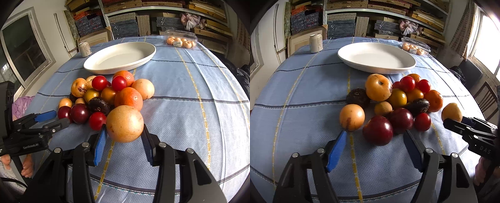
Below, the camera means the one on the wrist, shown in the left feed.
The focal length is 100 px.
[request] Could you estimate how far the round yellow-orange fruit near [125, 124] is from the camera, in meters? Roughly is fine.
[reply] It's 0.10 m away.
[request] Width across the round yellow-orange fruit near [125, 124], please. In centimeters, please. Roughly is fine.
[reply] The round yellow-orange fruit near [125, 124]: about 4 cm.
